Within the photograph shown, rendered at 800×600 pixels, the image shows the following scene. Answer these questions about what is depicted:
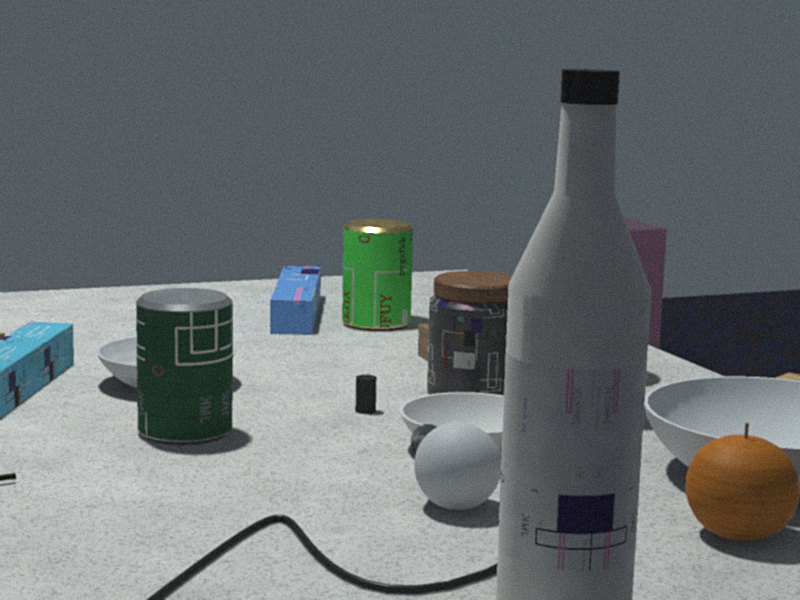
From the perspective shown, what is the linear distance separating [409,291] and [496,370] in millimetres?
321

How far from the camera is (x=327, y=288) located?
1696 mm

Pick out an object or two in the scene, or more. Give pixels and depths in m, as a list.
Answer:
- box [295,300]: 1.440 m
- can [377,274]: 1.456 m

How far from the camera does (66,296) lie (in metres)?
1.610

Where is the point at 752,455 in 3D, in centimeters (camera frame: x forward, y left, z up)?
(87.8, -22.1, -9.8)

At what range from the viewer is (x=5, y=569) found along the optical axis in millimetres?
826

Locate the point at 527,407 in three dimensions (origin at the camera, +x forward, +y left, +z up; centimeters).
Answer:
(73.6, -6.7, -5.7)

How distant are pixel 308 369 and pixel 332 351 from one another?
0.249ft

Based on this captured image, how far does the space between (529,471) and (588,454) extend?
0.110 feet

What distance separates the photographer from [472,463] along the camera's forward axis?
91.6cm

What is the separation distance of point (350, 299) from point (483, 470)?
1.891 feet

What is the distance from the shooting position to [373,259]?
1453 millimetres

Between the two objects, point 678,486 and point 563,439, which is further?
point 678,486

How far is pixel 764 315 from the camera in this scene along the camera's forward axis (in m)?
6.202

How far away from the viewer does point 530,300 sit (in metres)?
0.726

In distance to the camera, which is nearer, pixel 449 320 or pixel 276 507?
pixel 276 507

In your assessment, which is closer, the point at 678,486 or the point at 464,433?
the point at 464,433

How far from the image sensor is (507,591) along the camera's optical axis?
2.513 ft
